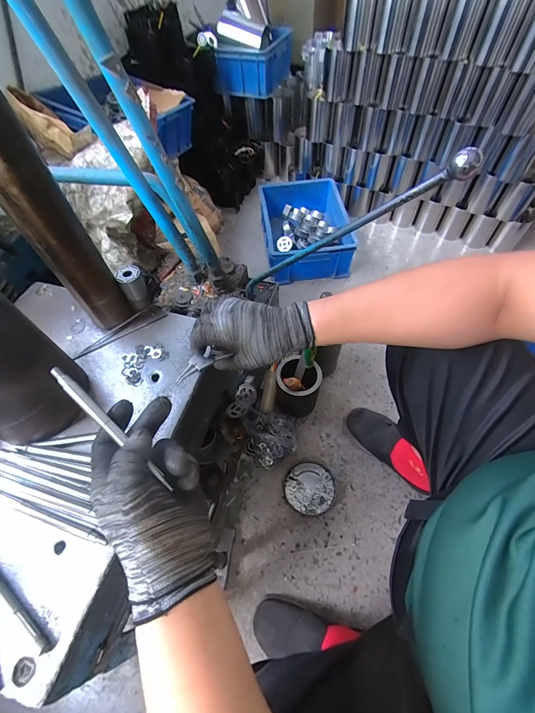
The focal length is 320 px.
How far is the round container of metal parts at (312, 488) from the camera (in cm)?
79.1
